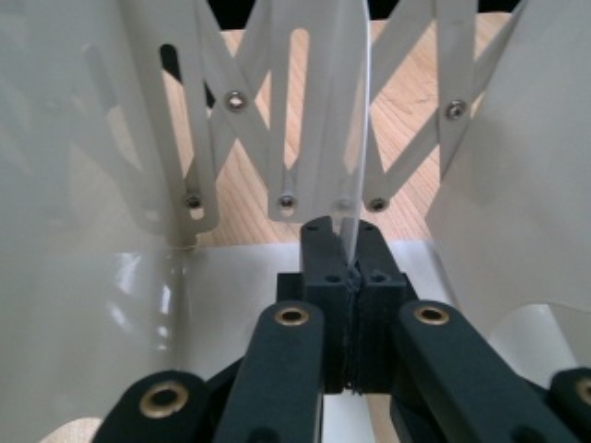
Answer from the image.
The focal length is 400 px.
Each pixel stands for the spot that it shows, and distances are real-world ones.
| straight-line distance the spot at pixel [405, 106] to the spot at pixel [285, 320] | 30.4 centimeters |
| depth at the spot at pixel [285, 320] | 6.7 centimeters |
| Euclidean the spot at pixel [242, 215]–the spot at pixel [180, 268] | 5.4 centimeters |
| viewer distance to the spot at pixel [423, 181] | 27.6 centimeters |
